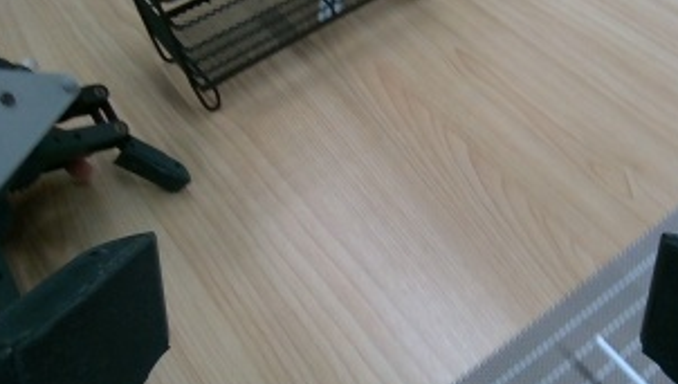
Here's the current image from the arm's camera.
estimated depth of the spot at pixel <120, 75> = 36.7 centimetres.
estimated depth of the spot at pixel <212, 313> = 26.0 centimetres.
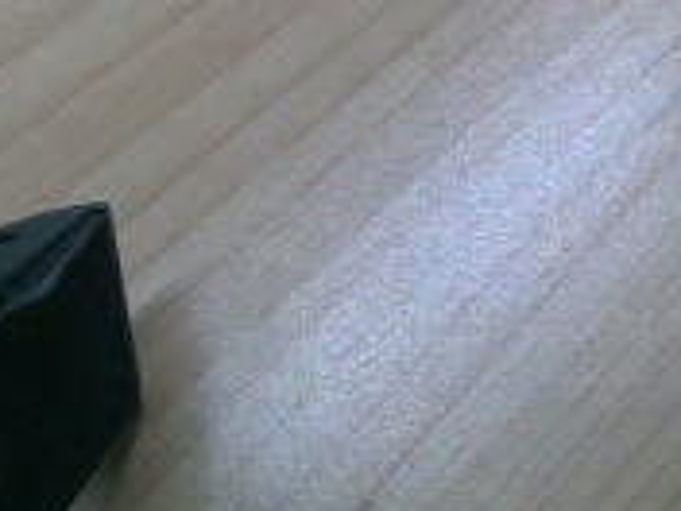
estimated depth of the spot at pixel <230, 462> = 9.7 centimetres.
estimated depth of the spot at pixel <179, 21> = 12.1 centimetres.
